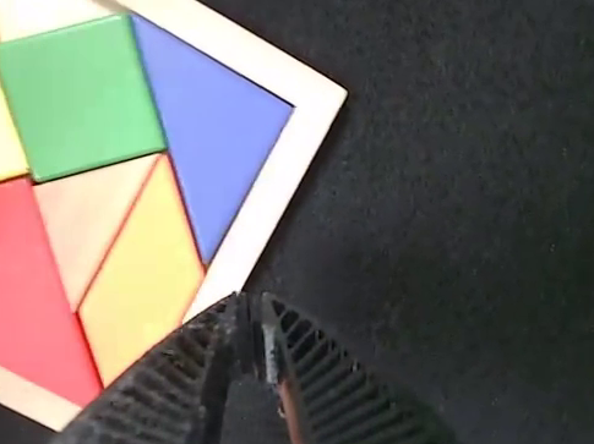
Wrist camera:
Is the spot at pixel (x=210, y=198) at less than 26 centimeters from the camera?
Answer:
yes
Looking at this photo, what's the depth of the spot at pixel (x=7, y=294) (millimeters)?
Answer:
159 millimeters
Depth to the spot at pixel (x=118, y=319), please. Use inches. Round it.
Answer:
6 inches
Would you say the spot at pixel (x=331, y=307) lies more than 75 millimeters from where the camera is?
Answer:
yes
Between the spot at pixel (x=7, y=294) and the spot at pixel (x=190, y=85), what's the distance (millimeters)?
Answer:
79 millimeters
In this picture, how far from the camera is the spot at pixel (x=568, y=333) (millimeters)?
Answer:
169 millimeters
